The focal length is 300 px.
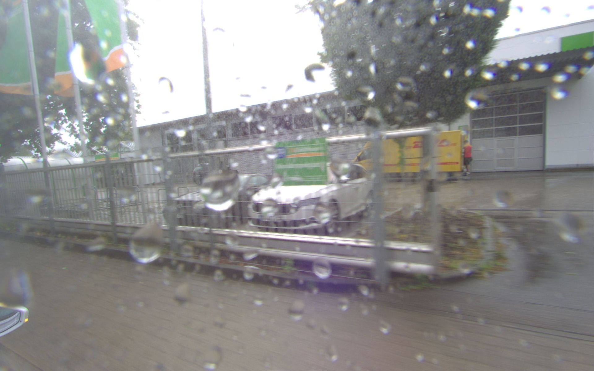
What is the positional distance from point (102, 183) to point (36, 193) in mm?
3164

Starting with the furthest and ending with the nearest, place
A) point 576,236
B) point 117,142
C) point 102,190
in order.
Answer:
point 117,142 → point 102,190 → point 576,236

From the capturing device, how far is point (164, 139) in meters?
36.2

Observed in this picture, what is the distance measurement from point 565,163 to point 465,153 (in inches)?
283

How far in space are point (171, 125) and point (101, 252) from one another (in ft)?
107

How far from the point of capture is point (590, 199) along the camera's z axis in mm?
8643

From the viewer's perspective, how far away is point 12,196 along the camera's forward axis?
28.1 feet

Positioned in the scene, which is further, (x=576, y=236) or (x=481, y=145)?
(x=481, y=145)

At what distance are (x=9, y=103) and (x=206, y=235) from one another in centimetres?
983

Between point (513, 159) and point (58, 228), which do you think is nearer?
point (58, 228)

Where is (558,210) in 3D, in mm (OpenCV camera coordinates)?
(6606, 478, 7679)

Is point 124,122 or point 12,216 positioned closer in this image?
point 12,216

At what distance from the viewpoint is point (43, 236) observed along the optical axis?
6600mm

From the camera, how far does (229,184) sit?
4.44m

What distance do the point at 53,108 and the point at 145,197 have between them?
831 centimetres

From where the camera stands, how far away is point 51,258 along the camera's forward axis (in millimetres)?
5491

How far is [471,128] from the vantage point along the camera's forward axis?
2035cm

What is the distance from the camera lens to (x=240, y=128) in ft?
106

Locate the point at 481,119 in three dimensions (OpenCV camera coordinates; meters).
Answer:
(12.24, -4.60, 20.23)

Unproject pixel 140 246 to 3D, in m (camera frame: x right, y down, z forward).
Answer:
(-2.84, 0.96, 5.51)

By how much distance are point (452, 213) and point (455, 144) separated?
33.1 feet

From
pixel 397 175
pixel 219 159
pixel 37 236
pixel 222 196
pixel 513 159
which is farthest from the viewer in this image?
pixel 513 159

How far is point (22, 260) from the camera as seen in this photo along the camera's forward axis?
18.2ft
